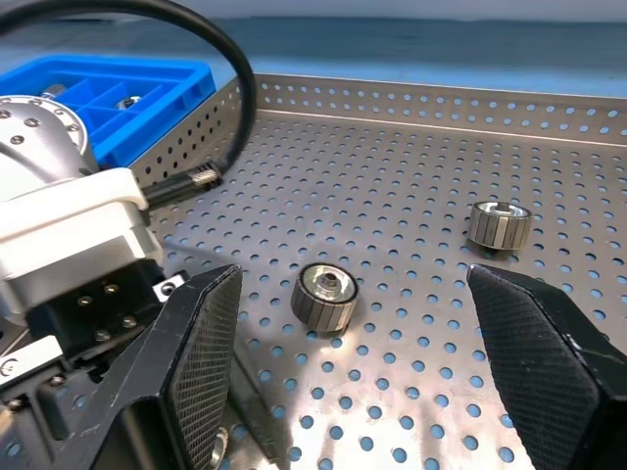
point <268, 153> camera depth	37.0 cm.
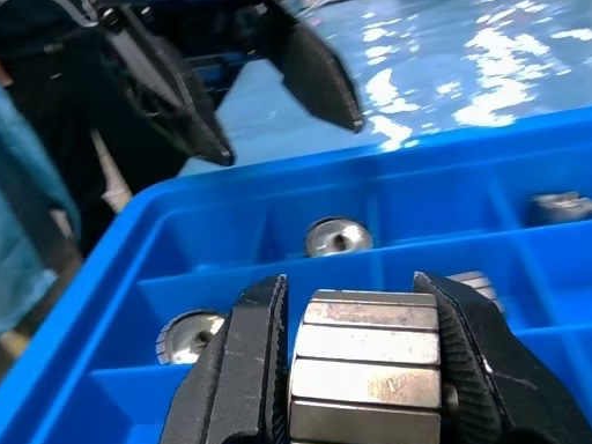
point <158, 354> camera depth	16.5 cm.
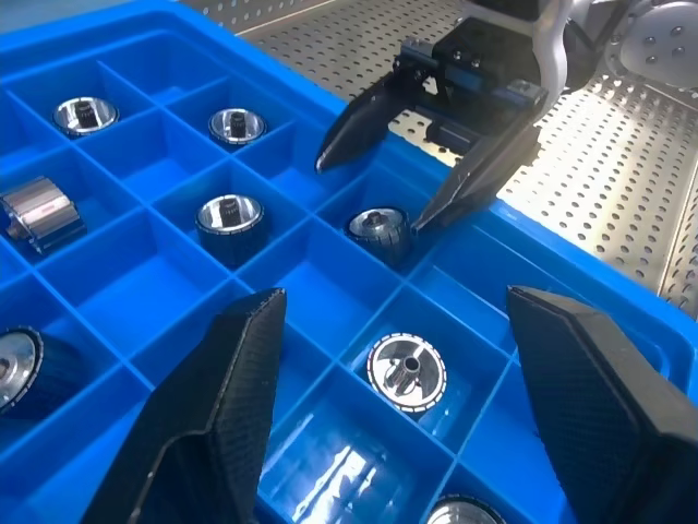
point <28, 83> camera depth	22.4 cm.
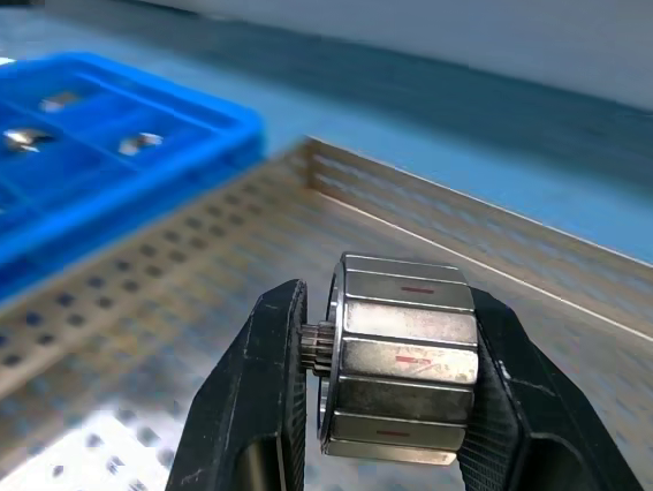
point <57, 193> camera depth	25.6 cm.
